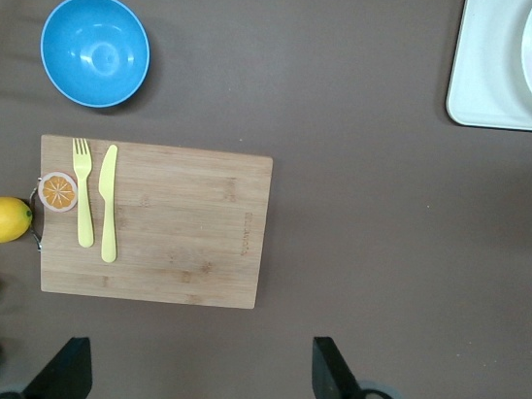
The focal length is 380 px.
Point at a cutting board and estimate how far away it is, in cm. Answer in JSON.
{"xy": [191, 204], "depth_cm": 55.1}
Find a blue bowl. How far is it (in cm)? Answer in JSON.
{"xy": [94, 49], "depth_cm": 50.3}
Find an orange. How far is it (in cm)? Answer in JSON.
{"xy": [58, 188], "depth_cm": 53.7}
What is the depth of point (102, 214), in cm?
54.8
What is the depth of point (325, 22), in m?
0.520
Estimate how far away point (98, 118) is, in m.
0.535
